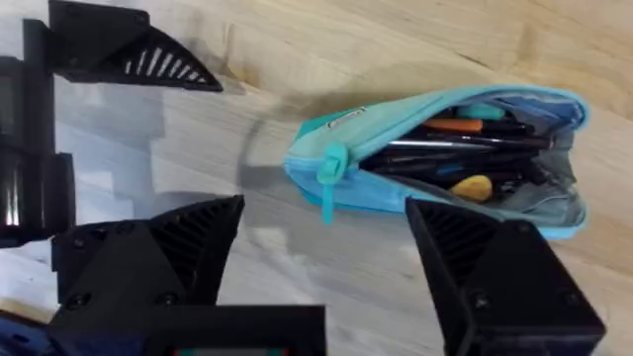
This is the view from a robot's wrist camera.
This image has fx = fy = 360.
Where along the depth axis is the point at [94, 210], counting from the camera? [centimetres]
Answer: 34.5 centimetres
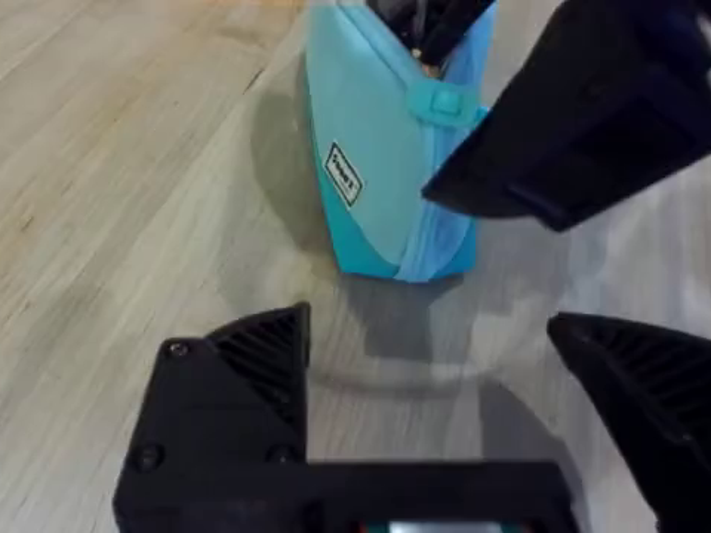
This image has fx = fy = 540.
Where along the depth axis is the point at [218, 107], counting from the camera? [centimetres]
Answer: 34.8 centimetres
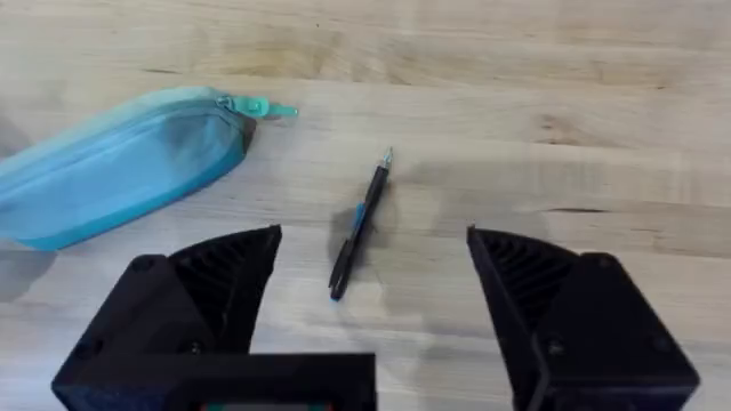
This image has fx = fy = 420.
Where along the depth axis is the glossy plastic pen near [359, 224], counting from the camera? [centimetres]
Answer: 37.8 centimetres
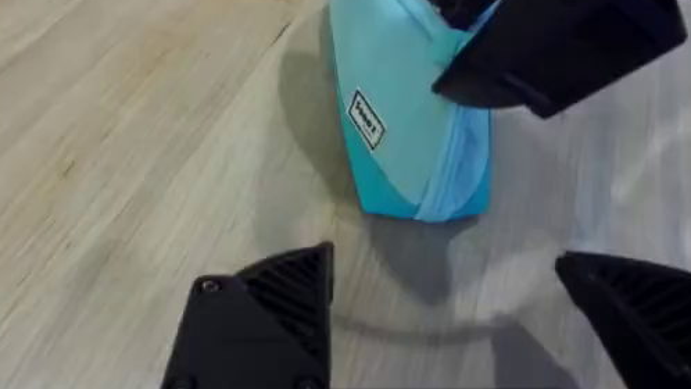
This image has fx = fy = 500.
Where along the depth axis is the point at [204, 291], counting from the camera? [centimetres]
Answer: 16.4 centimetres
